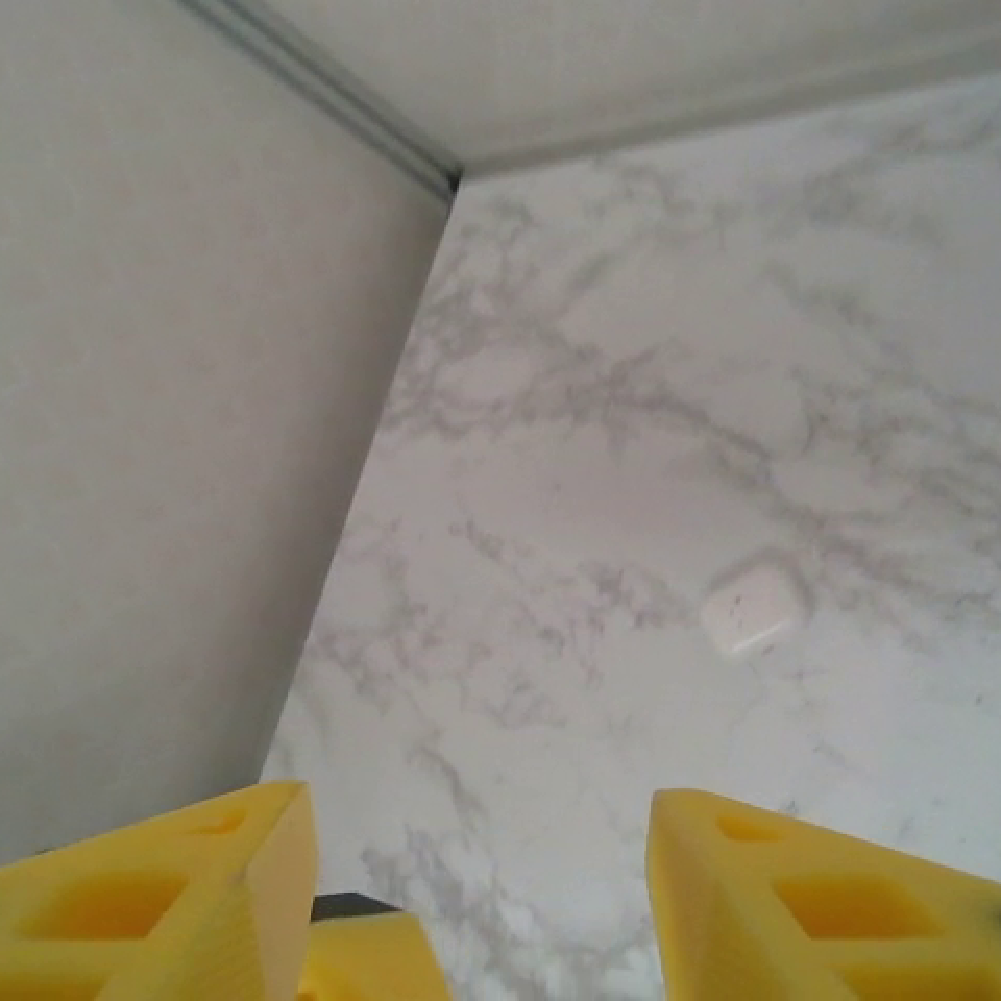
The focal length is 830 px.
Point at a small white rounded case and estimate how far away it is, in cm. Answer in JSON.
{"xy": [747, 607], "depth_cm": 45.7}
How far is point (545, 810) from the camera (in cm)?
52.6
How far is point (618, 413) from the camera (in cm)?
57.9
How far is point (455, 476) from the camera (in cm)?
68.1
